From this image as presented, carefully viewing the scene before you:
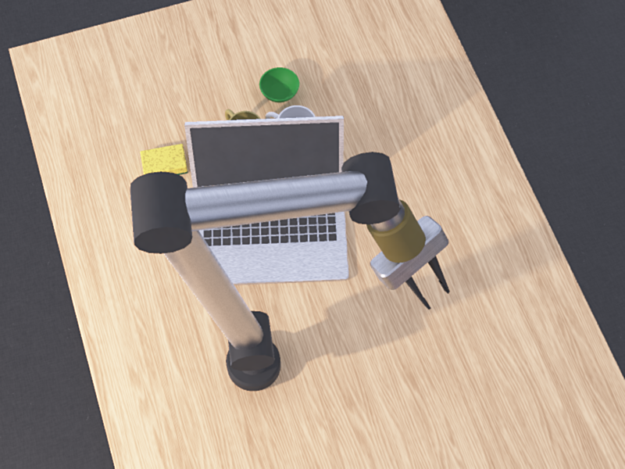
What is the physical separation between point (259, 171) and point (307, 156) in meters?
0.101

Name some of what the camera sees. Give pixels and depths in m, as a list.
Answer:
- laptop (269, 159): 2.094 m
- sponge (165, 159): 2.173 m

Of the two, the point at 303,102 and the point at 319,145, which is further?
the point at 303,102

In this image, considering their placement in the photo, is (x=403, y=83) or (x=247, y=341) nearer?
(x=247, y=341)

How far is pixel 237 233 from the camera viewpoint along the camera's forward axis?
2.115m

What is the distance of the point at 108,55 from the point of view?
7.620ft

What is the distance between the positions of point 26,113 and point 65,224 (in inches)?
11.23

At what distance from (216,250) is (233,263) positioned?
0.144 ft

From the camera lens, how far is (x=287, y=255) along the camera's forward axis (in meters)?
2.093

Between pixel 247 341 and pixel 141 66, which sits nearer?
pixel 247 341

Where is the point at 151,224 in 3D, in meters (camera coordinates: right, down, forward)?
(-0.207, -0.013, 1.374)

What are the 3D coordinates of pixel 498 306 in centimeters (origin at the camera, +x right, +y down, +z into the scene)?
(35.7, 13.9, 205.7)

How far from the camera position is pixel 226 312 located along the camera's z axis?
5.524 ft

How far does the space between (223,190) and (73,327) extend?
1.464m

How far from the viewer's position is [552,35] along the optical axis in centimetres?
320.7

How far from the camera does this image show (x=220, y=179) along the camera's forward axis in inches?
83.76

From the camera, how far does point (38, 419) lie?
268.5 centimetres

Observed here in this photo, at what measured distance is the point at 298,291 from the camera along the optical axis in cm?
207.3
